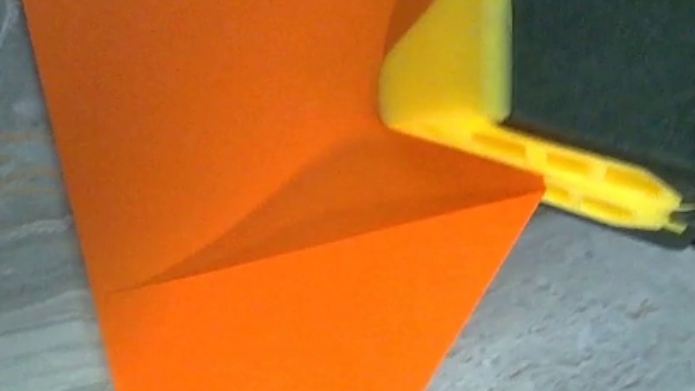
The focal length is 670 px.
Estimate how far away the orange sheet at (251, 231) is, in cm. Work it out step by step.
True size ≈ 9.3 cm
Opposite edges: (89, 271), (509, 170)
Apparent size = sqrt((509 - 89)^2 + (271 - 170)^2) = 432 px
Distance from the camera = focal length * true size / apparent size = 670 * 9.3 / 432 = 14.4 cm
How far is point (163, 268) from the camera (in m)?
0.146
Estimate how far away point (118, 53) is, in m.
0.145
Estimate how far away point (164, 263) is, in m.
0.146
